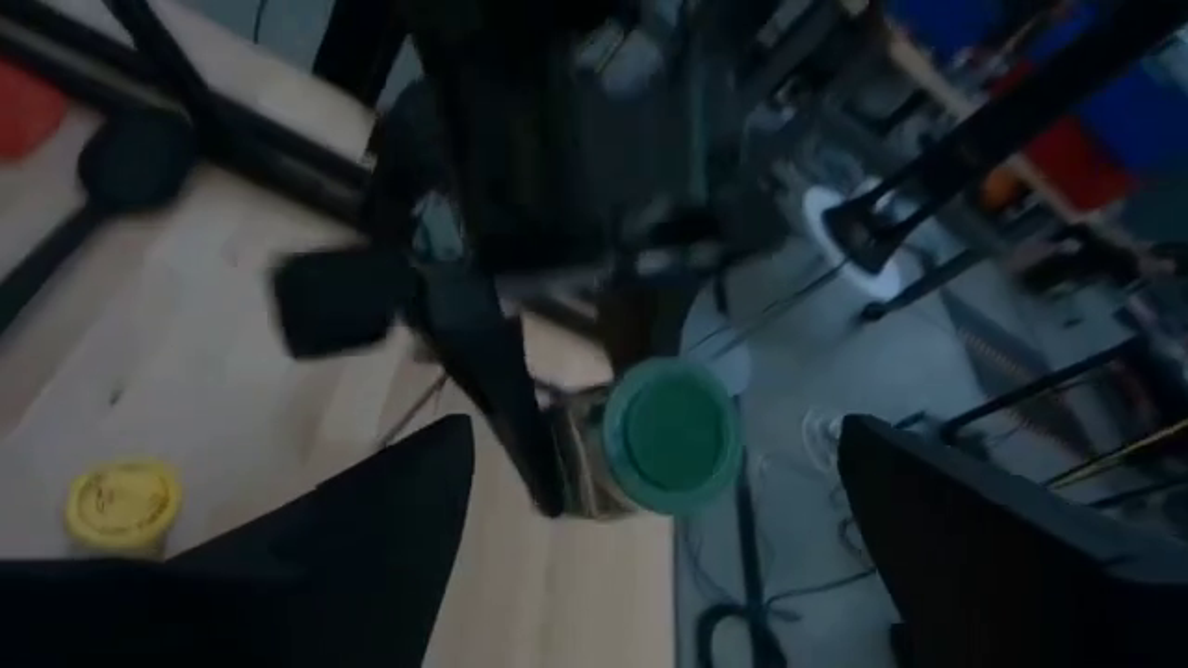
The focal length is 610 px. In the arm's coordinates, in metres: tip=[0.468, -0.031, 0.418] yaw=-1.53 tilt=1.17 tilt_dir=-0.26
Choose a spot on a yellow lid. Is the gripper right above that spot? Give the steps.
Yellow lid: pixel (125, 498)
Going straight down, the gripper lands: below the picture
Gap right in the picture ~ -0.102 m
Gap up in the picture ~ 0.082 m
Picture right, in the arm's axes = (cos(yaw), sin(yaw)) = (cos(-1.53), sin(-1.53)) = (0.041, -0.999)
Picture up, in the arm's axes = (-sin(yaw), cos(yaw)) = (0.999, 0.041)
Move = gap right * picture right + gap up * picture up = -0.102 * (0.041, -0.999) + 0.082 * (0.999, 0.041) = (0.078, 0.105) m
Goal = tip + move = (0.468, -0.031) + (0.078, 0.105) = (0.546, 0.074) m
Distance to move = sqrt(0.078**2 + 0.105**2) = 0.131 m
Lined up (within 0.02 m)? 0.131 >= 0.02, so no
